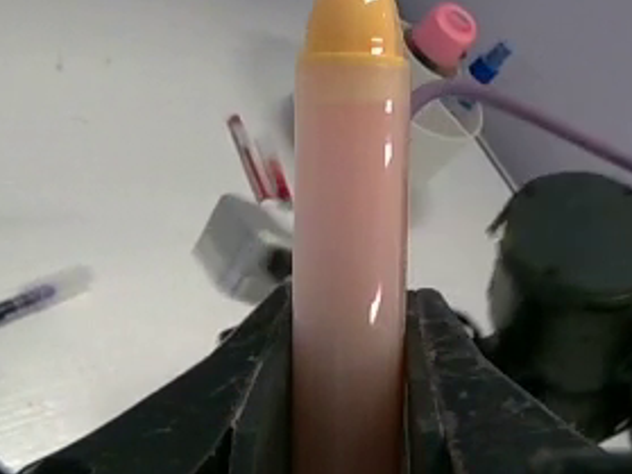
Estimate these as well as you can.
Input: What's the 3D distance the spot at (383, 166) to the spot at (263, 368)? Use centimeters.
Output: About 3.0 cm apart.
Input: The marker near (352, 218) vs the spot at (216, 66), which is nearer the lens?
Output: Closer: the marker near (352, 218)
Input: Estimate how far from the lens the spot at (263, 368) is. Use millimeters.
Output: Its depth is about 105 mm.
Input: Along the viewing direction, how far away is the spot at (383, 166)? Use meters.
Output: It's 0.113 m away.
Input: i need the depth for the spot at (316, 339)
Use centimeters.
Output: Around 11.7 cm.
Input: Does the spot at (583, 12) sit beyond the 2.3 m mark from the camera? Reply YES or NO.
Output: NO
